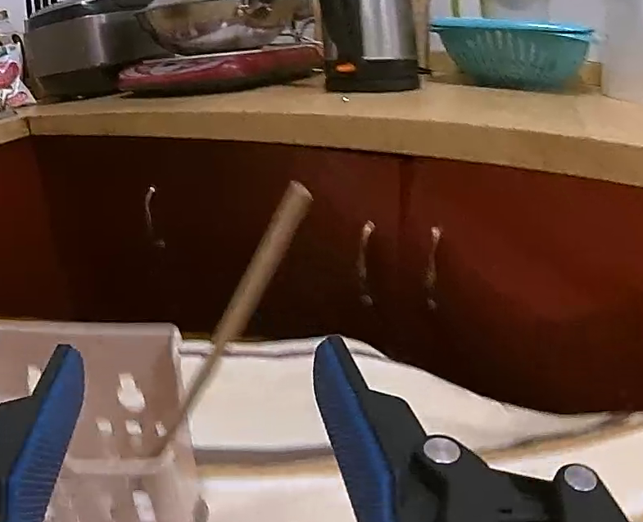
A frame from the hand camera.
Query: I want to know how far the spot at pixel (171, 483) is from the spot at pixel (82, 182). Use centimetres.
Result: 72.4 centimetres
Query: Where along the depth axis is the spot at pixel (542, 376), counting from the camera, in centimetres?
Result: 55.6 centimetres
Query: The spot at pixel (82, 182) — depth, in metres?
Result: 0.808 metres
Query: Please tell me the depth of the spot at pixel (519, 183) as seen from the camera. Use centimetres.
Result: 48.4 centimetres
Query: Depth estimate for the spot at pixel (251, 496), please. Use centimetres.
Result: 31.1 centimetres
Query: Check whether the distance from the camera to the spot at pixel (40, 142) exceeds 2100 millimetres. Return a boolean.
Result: false
